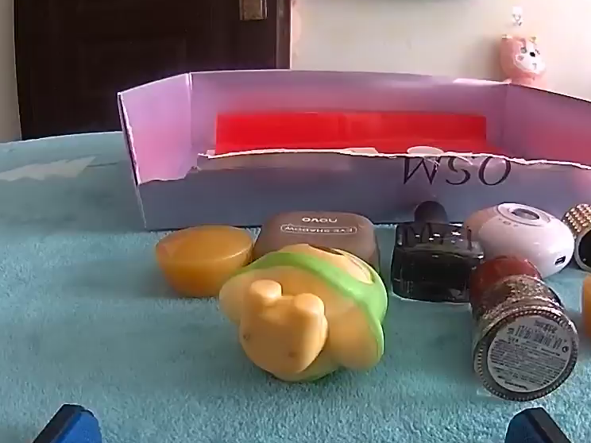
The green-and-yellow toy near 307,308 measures 41 mm across.
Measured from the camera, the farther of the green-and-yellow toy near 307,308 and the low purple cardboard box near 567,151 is the low purple cardboard box.
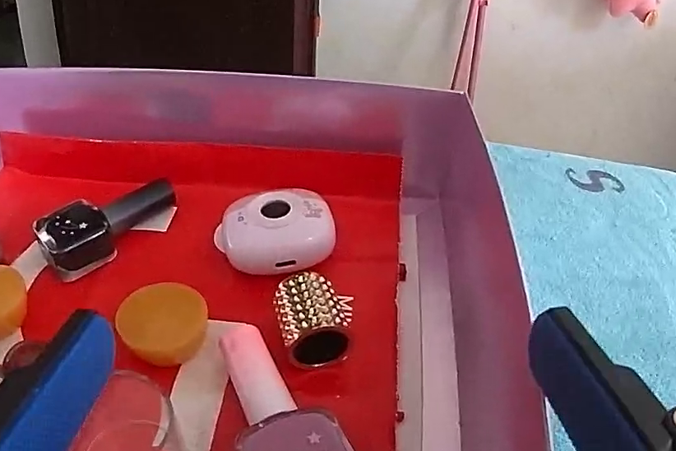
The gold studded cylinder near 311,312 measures 27 mm across.
